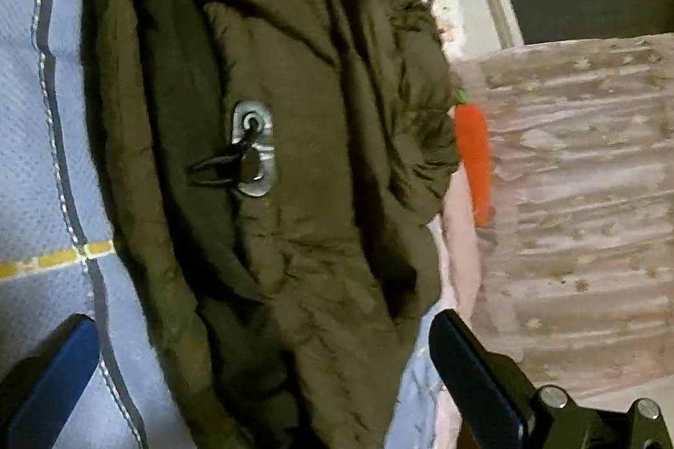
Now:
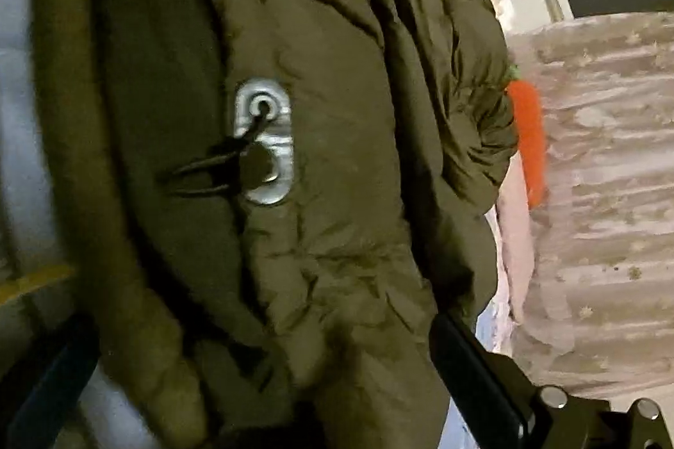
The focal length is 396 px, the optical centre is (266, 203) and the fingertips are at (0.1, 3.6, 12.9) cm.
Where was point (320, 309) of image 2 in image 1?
[294, 282]
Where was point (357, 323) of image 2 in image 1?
[323, 296]
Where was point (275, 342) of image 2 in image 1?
[266, 299]
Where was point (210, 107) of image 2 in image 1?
[215, 120]
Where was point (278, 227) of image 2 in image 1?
[263, 214]
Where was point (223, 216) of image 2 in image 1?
[223, 202]
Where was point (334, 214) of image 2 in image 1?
[303, 208]
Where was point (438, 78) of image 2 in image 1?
[386, 102]
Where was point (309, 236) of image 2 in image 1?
[285, 223]
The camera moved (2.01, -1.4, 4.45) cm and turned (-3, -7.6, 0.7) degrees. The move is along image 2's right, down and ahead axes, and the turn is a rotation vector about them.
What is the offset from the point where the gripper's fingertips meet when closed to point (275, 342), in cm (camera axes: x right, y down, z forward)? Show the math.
In image 1: (266, 299)
Lens distortion: too large to triangulate
Depth by eye ≈ 13.6 cm
Right of the camera ≈ 0.3 cm
Down from the camera ≈ 5.0 cm
From the fingertips = (right, down, depth) - fingertips = (0.3, 5.0, 13.6) - (0.1, 3.6, 12.9) = (0.2, 1.4, 0.7) cm
Would closing now pinch that exact spot? maybe
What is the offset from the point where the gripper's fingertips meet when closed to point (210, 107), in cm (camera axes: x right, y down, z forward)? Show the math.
In image 1: (215, 120)
Lens distortion: small
Corrected for the turn = (215, 120) rotated by (3, 7.6, -0.7) degrees = (266, 99)
Parallax in x = 266 - 210 = 56 px
Pixels from centre = 266 - 266 = 0 px
Depth = (focal length · move right - pixels from centre · move ahead) / parallax = (396 · 2.01 - 0 · 4.45) / 56 = (795.96 - 0) / 56 = 795.96 / 56 = 14.2 cm
Right of the camera ≈ -2.1 cm
Down from the camera ≈ -3.6 cm
From the fingertips = (right, down, depth) - fingertips = (-2.1, -3.6, 14.2) - (0.1, 3.6, 12.9) = (-2.2, -7.2, 1.3) cm
Would closing now pinch that exact spot? no
